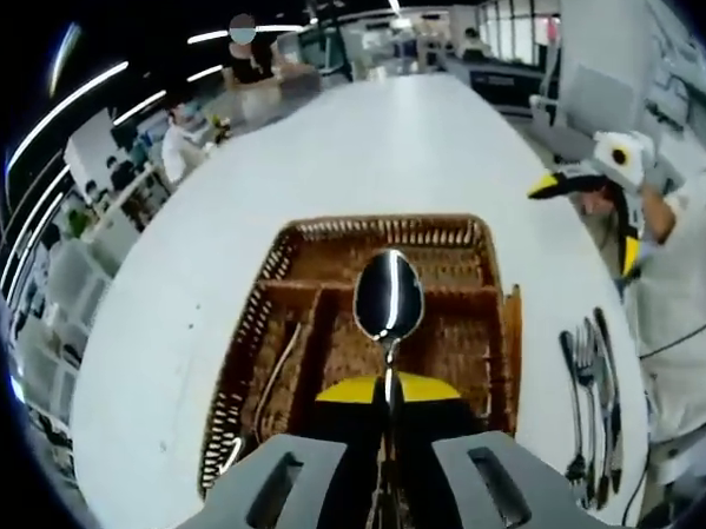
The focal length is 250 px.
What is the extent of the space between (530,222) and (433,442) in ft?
1.120

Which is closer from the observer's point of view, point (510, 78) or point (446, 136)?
point (446, 136)

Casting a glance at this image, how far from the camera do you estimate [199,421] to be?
21.8 cm

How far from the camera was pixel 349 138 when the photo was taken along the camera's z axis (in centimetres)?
59.1

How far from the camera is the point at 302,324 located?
0.886 feet

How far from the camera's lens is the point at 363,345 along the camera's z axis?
0.777 ft

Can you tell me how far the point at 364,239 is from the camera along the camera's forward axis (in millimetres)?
315

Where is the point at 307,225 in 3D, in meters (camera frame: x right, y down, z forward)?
(-0.059, -0.049, 0.314)

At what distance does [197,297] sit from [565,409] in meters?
0.504

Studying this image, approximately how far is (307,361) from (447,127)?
0.606 metres

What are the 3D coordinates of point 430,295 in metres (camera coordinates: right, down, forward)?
(0.069, 0.027, 0.214)

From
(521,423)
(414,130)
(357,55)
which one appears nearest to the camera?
(521,423)

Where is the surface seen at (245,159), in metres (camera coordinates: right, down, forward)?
(-0.353, -0.339, 0.711)

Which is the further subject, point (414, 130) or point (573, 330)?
point (414, 130)

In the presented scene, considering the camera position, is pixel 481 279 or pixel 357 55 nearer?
pixel 481 279

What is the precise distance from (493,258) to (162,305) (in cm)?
52.5

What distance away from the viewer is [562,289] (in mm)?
212

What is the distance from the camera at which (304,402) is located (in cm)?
19.3

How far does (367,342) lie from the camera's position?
238 mm

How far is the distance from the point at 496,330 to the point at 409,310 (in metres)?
0.112

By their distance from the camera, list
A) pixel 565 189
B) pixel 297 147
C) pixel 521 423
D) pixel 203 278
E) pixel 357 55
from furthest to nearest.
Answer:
pixel 357 55
pixel 297 147
pixel 203 278
pixel 565 189
pixel 521 423

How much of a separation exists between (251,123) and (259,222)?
864 millimetres

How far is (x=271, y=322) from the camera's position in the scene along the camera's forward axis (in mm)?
281
